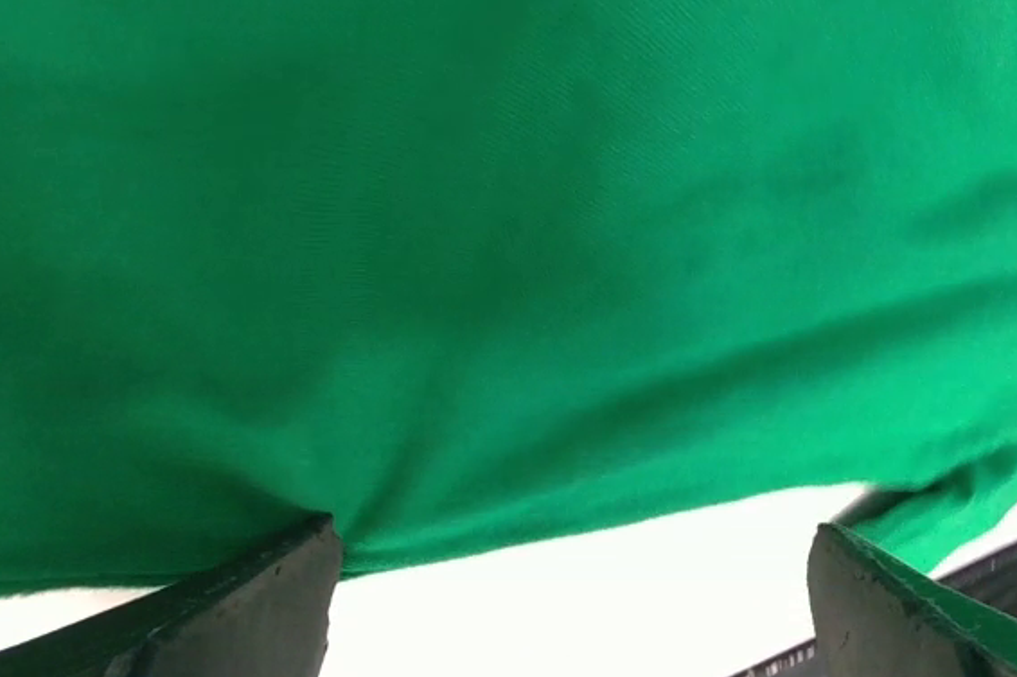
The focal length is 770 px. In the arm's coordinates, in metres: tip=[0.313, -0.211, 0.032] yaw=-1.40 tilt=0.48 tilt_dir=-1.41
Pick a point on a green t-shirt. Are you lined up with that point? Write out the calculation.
Green t-shirt: pixel (482, 259)
Where the gripper would land: (535, 465)
Error right in the image ≈ -0.006 m
Error up in the image ≈ 0.055 m
Image right, in the arm's axes = (cos(yaw), sin(yaw)) = (cos(-1.40), sin(-1.40)) = (0.170, -0.985)
Image up, in the arm's axes = (-sin(yaw), cos(yaw)) = (0.985, 0.170)
Move = error right × image right + error up × image up = -0.006 × (0.170, -0.985) + 0.055 × (0.985, 0.170) = (0.053, 0.015) m
Goal = tip + move = (0.313, -0.211) + (0.053, 0.015) = (0.366, -0.196) m
Length of the move = √(0.053² + 0.015²) = 0.055 m
Lined up (within 0.02 m)? 0.055 ≥ 0.02, so no
